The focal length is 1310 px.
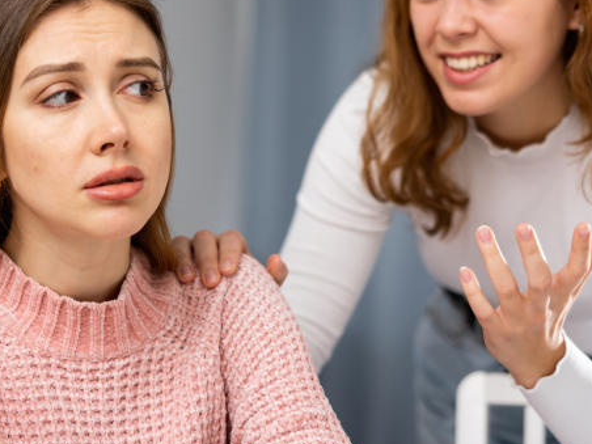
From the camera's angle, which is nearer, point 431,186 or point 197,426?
point 197,426

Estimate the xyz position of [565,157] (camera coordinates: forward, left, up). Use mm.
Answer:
(1677, -344, 82)

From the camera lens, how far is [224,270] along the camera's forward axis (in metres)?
1.37

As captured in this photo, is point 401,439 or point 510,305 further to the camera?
point 401,439

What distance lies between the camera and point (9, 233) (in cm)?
130

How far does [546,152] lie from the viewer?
1.68 metres

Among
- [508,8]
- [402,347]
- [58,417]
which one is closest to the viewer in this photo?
[58,417]

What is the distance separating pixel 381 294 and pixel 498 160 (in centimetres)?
202

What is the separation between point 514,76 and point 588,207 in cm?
22

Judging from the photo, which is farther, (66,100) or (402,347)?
(402,347)

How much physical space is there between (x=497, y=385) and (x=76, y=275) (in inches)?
21.4

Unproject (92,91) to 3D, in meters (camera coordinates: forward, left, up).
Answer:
(1.22, 0.19, 0.12)

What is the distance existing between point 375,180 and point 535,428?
39 cm

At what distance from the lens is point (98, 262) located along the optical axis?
1.27m

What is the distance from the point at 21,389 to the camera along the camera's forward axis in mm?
1180

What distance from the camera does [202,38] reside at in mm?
3910

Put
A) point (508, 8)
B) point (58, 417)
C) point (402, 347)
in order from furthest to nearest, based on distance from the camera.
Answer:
point (402, 347), point (508, 8), point (58, 417)

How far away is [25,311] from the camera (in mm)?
1229

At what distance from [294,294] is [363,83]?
1.07ft

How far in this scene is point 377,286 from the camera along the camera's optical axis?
3726 millimetres

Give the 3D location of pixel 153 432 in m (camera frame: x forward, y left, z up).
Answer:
(1.22, 0.13, -0.20)

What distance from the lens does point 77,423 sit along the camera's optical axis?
119cm

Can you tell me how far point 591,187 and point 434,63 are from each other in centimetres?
26
